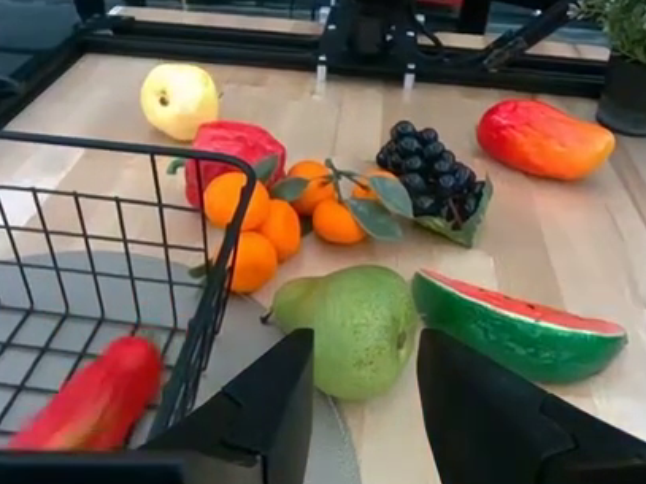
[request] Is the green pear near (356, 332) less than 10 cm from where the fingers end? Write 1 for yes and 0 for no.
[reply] 0
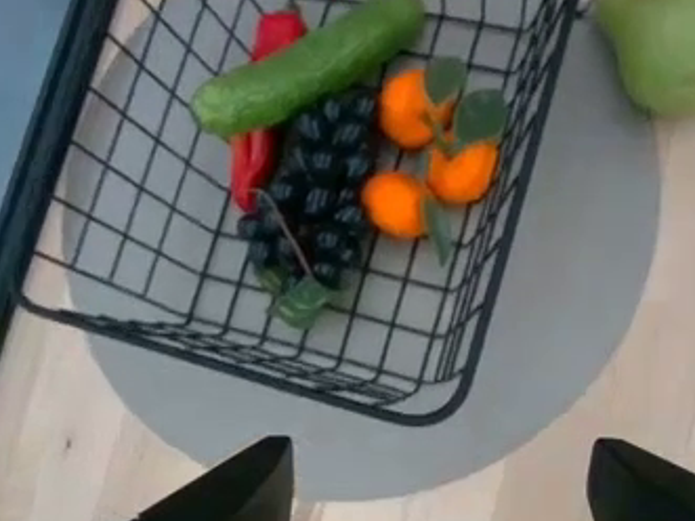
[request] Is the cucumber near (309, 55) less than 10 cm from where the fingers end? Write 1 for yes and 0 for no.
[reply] 0
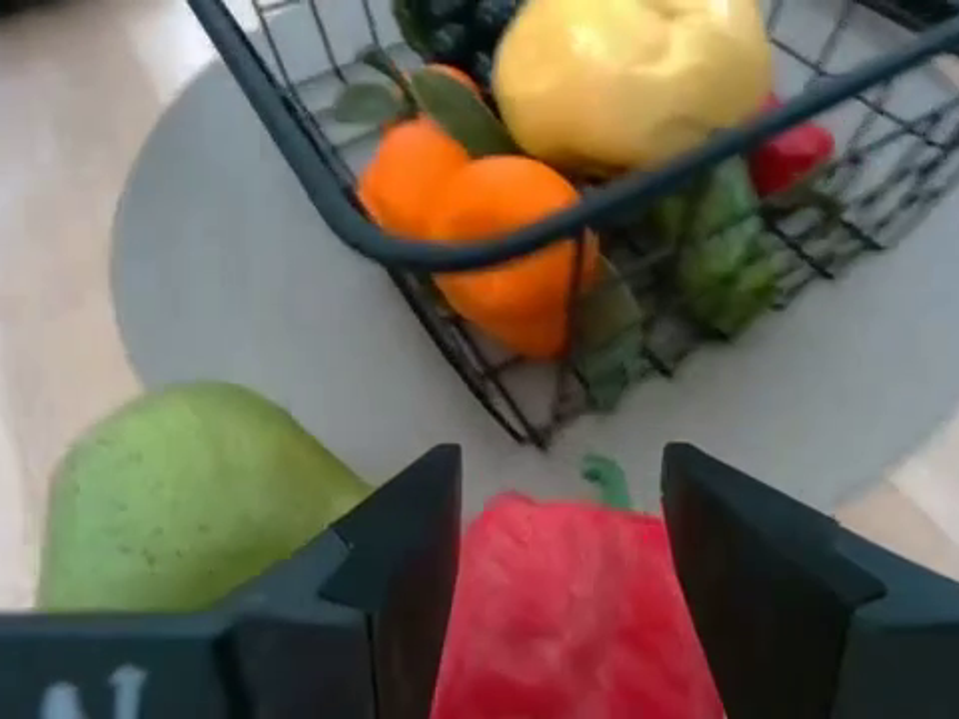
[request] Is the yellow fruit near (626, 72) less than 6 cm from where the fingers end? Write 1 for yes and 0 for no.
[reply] 0
